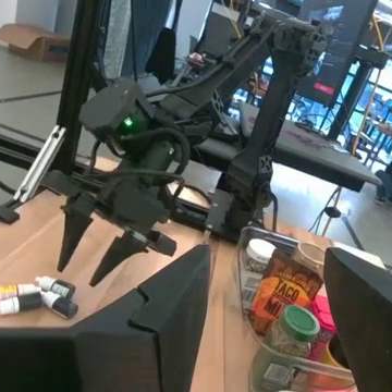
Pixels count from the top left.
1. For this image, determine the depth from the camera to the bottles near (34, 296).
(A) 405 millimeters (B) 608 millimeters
(A) 405 millimeters
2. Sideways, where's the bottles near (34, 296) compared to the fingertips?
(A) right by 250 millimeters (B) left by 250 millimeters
(B) left by 250 millimeters
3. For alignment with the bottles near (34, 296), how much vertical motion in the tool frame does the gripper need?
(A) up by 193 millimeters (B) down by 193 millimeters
(B) down by 193 millimeters
